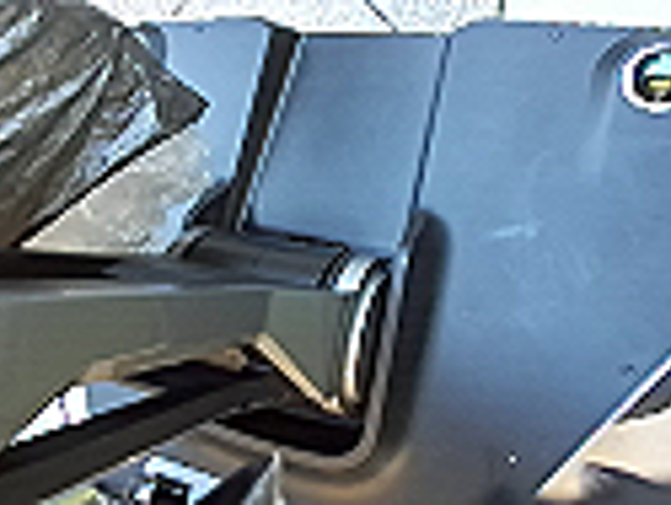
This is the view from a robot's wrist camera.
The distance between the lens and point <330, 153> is 476mm.
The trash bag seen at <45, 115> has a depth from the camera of 251mm.
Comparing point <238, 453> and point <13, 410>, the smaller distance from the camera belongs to point <13, 410>.
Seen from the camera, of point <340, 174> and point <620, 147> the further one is point <340, 174>.
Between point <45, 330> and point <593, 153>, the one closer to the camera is point <45, 330>.
